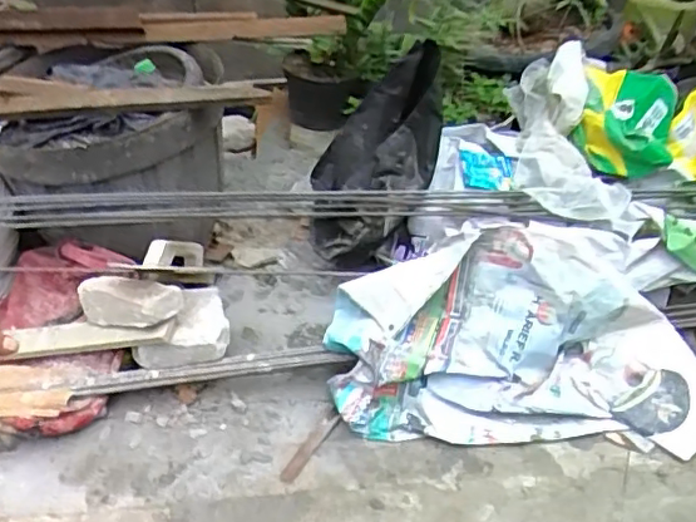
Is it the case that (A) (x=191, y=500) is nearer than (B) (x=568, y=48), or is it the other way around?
(A) (x=191, y=500)

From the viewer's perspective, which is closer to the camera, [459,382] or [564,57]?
[459,382]

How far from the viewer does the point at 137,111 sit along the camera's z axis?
1.588m

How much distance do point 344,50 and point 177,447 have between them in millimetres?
1539

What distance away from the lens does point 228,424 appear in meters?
1.532

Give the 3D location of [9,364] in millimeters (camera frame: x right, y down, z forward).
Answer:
(-767, 235, 1572)

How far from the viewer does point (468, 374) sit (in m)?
1.511

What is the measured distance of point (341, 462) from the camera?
143.4cm

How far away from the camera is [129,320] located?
1.494 m

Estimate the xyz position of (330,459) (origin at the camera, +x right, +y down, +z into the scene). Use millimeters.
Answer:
(-36, 411, 1449)

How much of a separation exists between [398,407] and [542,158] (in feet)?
2.454

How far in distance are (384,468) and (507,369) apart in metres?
0.356

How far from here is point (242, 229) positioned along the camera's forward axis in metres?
2.074

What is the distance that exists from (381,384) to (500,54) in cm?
114.1

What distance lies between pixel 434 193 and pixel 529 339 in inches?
16.44

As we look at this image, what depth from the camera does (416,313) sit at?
1594mm

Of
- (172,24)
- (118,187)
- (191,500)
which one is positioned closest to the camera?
(191,500)

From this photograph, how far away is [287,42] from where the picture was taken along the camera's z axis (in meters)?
2.164

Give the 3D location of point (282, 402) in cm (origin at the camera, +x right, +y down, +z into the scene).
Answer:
(-14.8, 31.9, 158.2)

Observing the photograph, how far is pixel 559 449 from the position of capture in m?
1.457

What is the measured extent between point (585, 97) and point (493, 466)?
96.6 centimetres

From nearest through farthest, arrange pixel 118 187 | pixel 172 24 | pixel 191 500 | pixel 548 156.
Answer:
pixel 191 500 → pixel 118 187 → pixel 548 156 → pixel 172 24

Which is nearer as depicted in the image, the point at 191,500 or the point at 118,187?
the point at 191,500
